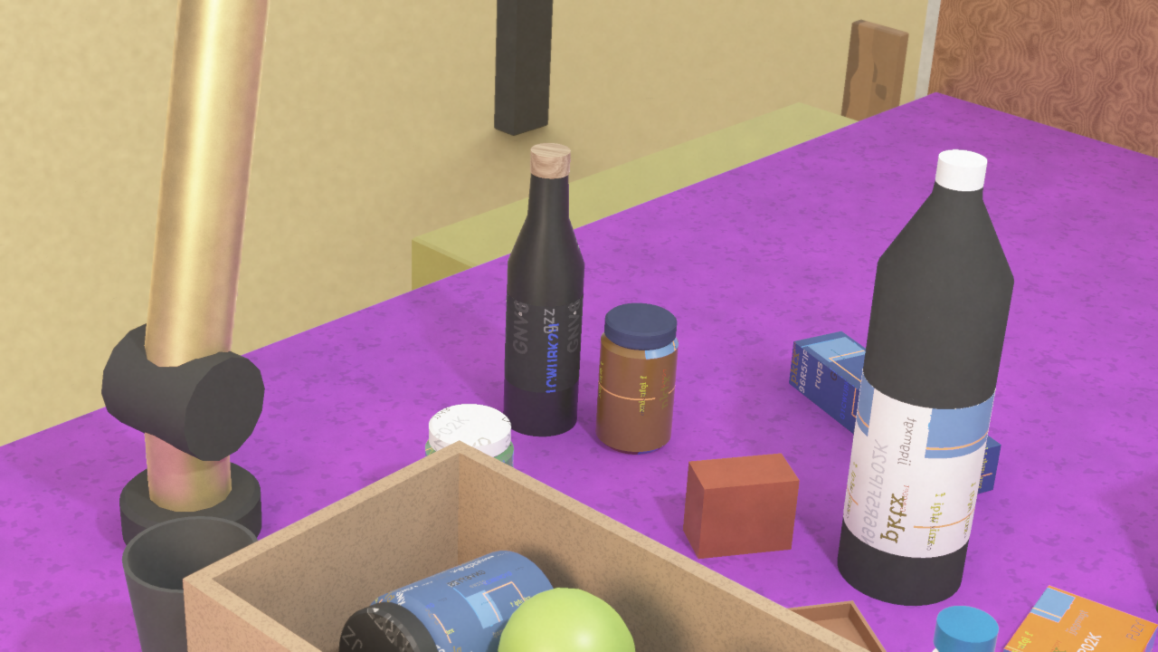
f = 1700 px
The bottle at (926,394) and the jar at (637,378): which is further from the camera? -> jar
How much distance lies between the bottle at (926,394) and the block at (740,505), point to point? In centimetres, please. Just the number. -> 17.0
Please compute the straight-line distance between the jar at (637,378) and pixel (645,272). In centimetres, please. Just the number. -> 35.7
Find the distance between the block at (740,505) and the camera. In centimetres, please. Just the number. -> 119.5
